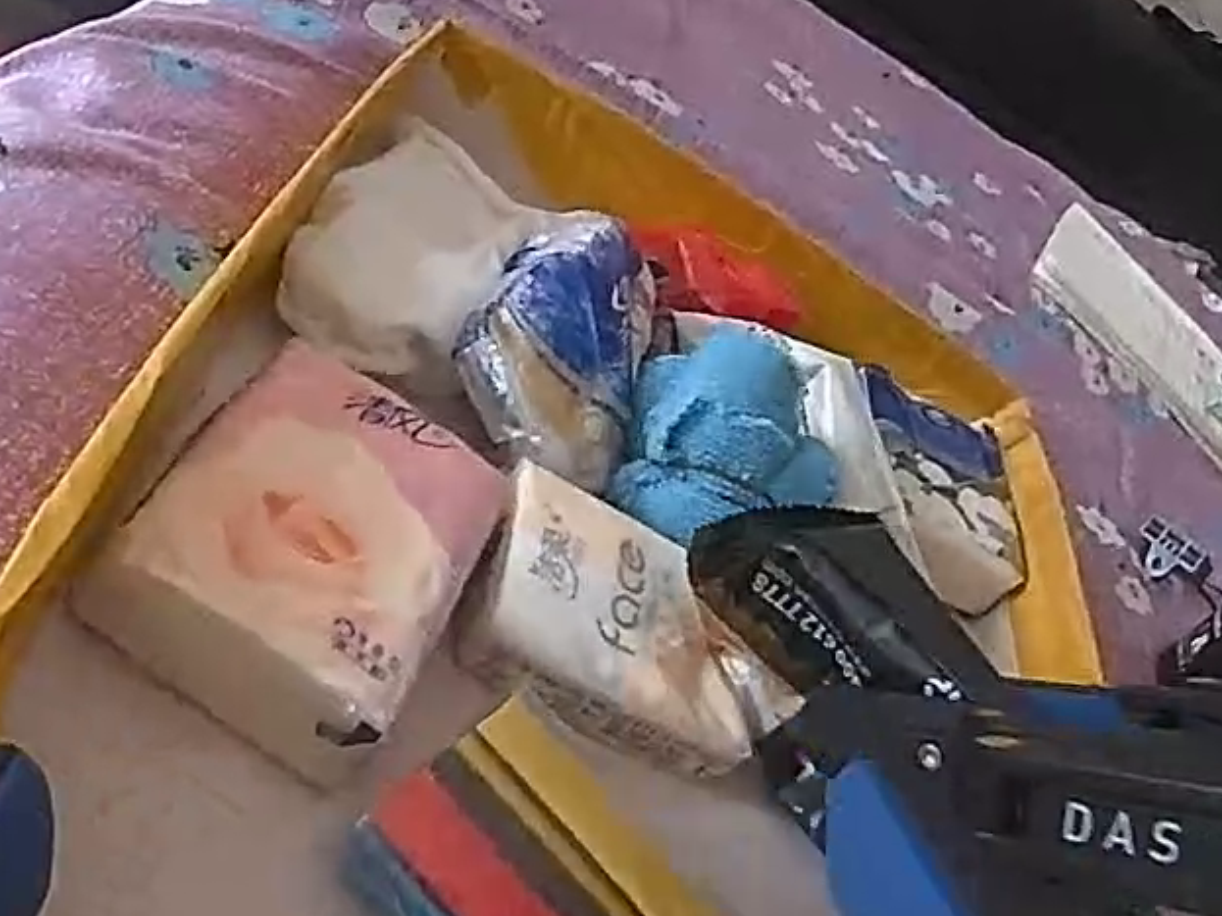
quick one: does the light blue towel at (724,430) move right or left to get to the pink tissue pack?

Left.

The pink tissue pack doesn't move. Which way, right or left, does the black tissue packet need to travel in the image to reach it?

Left.

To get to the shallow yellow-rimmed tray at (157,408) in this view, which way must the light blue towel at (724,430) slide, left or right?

Left.

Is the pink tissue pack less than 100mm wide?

Yes.

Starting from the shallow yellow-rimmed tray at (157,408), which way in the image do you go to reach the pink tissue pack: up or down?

Down.

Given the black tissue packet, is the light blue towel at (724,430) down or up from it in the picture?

Up.

